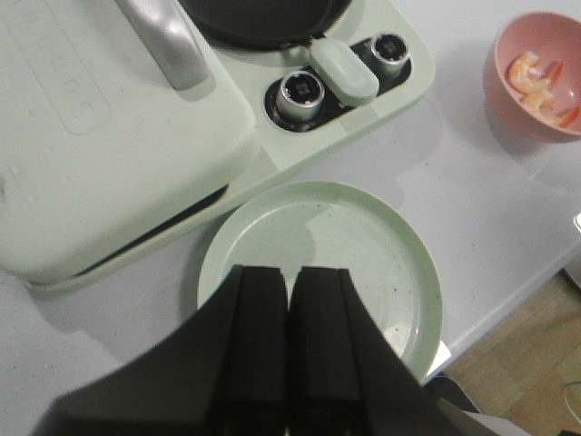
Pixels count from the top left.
Prompt: Could you check which is nearer to the camera, the point at column 152, row 170 or the point at column 421, row 236?
Response: The point at column 152, row 170.

Prompt: What's the depth to the plate at column 363, row 227? (Unit: cm) Roughly is fine.
Response: ~37 centimetres.

Prompt: Could you estimate how far the point at column 66, row 371 is from the camera? (Unit: cm) Roughly is fine.
Response: ~30 centimetres.

Prompt: For my depth test, please say which of the point at column 380, row 177 and the point at column 154, row 308 is the farther object.
Response: The point at column 380, row 177.

Prompt: Can you tell how far the point at column 369, row 125 is from the camera? (Unit: cm) Roughly is fine.
Response: ~35 centimetres.

Prompt: What is the distance between the camera and the point at column 55, row 390? (Unit: cm) Roughly is fine.
Response: ~30 centimetres.

